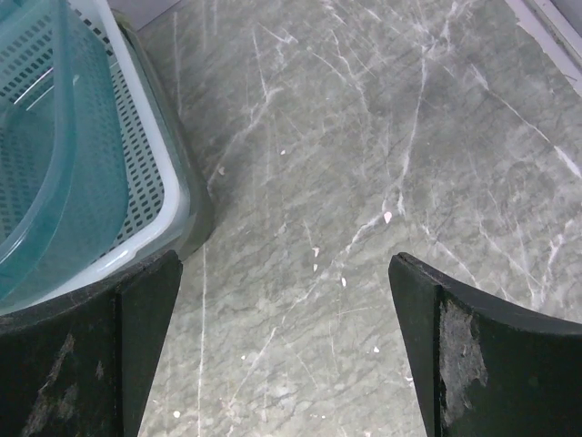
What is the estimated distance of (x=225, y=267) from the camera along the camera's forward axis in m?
0.388

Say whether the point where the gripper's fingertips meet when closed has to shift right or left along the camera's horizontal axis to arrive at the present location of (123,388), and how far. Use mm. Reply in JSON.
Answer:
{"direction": "left", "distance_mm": 46}

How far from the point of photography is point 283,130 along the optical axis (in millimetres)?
398

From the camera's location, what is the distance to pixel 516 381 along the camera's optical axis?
0.069 m

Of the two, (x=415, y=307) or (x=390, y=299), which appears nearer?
(x=415, y=307)

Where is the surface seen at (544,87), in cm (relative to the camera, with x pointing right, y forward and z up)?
(22.5, 32.3, 11.7)

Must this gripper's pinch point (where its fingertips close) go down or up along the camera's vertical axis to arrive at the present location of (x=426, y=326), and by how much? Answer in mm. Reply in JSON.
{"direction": "down", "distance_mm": 18}

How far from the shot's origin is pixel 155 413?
0.381 metres

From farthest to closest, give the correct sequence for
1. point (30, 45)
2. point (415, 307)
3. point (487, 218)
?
point (30, 45) → point (487, 218) → point (415, 307)

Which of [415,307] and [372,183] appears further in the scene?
[372,183]

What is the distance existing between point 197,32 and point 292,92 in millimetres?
173

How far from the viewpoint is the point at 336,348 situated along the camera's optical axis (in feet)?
1.100

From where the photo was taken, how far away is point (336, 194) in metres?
0.364

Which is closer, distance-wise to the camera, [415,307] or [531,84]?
[415,307]

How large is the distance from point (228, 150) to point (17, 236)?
23.2cm

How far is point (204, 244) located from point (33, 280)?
169 millimetres

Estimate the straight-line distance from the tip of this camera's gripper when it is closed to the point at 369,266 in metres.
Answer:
0.206

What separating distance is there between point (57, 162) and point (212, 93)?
0.241 metres

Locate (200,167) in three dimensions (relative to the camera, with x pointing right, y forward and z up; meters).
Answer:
(-0.115, 0.423, 0.058)

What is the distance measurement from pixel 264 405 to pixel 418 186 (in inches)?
10.21

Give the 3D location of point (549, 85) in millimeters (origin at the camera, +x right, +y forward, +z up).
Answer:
(229, 322, 119)

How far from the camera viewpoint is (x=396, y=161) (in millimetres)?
352

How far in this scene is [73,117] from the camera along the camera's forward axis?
254 mm

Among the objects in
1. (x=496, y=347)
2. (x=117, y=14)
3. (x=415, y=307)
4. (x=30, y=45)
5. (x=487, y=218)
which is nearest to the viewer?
(x=496, y=347)

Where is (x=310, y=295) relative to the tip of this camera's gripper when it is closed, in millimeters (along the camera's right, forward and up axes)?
(16, 203, -61)

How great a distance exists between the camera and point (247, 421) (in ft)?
1.142

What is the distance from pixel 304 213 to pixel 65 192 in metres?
0.211
